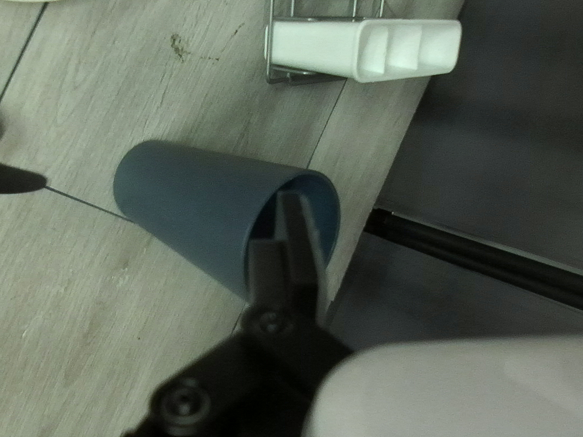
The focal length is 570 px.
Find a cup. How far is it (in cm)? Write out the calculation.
Position in the image: (200, 189)
Endpoints: (211, 276), (235, 156)
Size in pixels = √((235 − 211)² + (276 − 156)²) = 122 px
Actual size ≈ 7.4 cm
Depth = focal length × actual size ÷ size in pixels = 570 × 7.4 ÷ 122 = 34.6 cm
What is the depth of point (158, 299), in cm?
47.6
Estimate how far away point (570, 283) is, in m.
0.608
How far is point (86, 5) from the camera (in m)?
0.356
